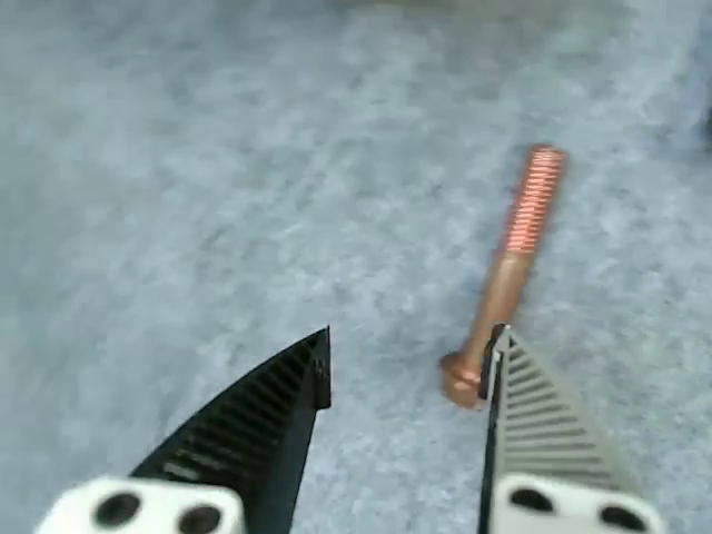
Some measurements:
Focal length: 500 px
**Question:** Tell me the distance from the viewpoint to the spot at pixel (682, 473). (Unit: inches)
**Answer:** That's 6.4 in.

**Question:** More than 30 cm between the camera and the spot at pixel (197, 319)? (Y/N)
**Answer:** N

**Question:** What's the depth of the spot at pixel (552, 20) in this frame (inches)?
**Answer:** I'd say 4.6 in.

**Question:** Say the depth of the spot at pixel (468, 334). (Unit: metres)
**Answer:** Maybe 0.148 m.

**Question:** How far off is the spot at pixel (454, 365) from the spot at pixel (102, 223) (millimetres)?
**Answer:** The distance is about 108 mm.

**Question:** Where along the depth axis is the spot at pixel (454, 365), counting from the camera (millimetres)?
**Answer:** It's 148 mm away.

